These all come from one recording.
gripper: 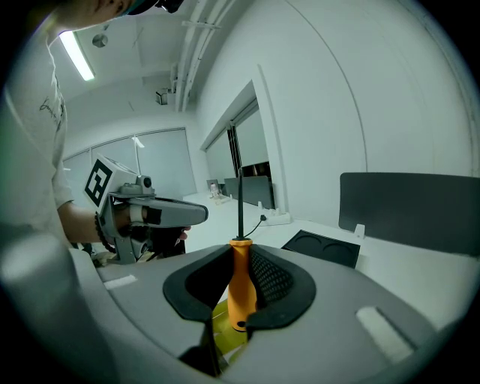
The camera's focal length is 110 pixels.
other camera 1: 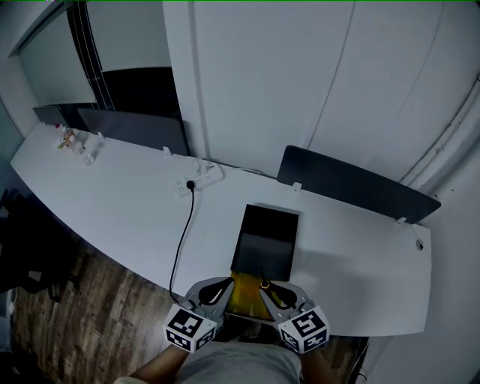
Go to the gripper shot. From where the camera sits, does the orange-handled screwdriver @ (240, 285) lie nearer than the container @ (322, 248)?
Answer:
Yep.
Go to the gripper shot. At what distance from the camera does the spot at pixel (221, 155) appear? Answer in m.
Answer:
1.898 m.
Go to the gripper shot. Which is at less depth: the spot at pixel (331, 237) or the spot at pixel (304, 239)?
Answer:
The spot at pixel (304, 239).
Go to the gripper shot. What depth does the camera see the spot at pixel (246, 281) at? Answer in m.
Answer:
0.101 m.
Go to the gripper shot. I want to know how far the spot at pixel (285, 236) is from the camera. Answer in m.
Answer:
0.475 m.
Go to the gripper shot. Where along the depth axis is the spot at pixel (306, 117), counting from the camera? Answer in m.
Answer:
0.490 m.
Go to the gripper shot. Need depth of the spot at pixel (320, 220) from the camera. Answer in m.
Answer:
0.555 m.
